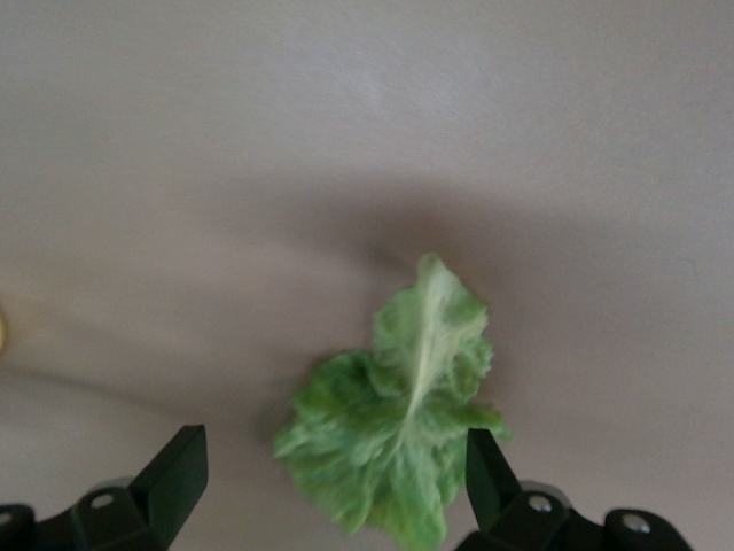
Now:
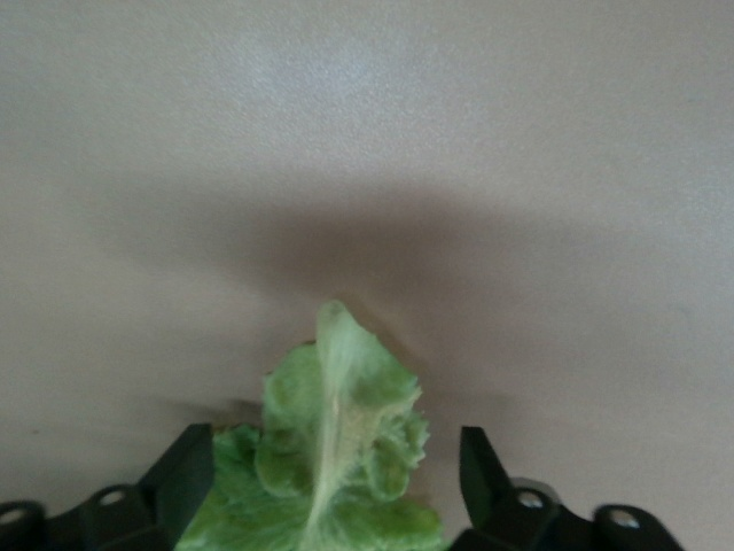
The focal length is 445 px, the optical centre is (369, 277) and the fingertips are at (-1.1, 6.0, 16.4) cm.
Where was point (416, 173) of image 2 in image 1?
[484, 166]
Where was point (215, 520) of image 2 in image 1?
[339, 414]
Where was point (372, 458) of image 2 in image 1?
[453, 368]
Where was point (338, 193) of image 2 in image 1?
[428, 180]
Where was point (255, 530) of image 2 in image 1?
[368, 421]
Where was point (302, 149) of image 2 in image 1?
[402, 150]
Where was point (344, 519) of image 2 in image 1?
[433, 412]
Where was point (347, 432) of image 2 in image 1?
[437, 346]
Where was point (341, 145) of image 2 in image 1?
[430, 146]
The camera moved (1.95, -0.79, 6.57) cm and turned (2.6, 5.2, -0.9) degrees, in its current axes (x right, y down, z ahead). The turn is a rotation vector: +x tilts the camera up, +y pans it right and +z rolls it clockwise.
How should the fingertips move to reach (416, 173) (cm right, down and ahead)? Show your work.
Match in image 1: (484, 166)
Lens distortion: small
With the camera's turn undone = (484, 166) rotated by (-2.6, -5.2, 0.9) degrees = (442, 191)
Shift in x = 442 − 416 = 26 px
Pixels from centre = 442 − 369 = 73 px
Depth = (focal length × move right − pixels from centre × move ahead) / shift = (445 × 1.95 − 73 × 6.57) / 26 = (867.75 − 479.61) / 26 = 388.14 / 26 = 14.9 cm
Right of the camera = (x − centre x) × depth / focal length = (416 − 369) × 14.9 / 445 = 1.6 cm
Down from the camera = (y − centre y) × depth / focal length = (173 − 277) × 14.9 / 445 = -3.5 cm
From the fingertips = (right, down, depth) − fingertips = (1.6, -3.5, 14.9) − (-1.1, 6.0, 16.4) = (2.7, -9.5, -1.5) cm
Would closing now pinch that exact spot? no
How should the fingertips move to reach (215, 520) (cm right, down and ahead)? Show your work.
Match in image 1: (339, 414)
Lens distortion: small
With the camera's turn undone = (339, 414) rotated by (-2.6, -5.2, 0.9) degrees = (295, 437)
Shift in y = 437 − 520 = -83 px
Pixels from centre = 437 − 277 = 160 px
Depth = (focal length × move down − pixels from centre × move ahead) / shift = (445 × (-0.79) − 160 × 6.57) / (-83) = (-351.55 − 1051.2) / (-83) = -1402.75 / (-83) = 16.9 cm
Right of the camera = (x − centre x) × depth / focal length = (215 − 369) × 16.9 / 445 = -5.8 cm
Down from the camera = (y − centre y) × depth / focal length = (520 − 277) × 16.9 / 445 = 9.2 cm
From the fingertips = (right, down, depth) − fingertips = (-5.8, 9.2, 16.9) − (-1.1, 6.0, 16.4) = (-4.7, 3.2, 0.5) cm
Would closing now pinch that exact spot? no
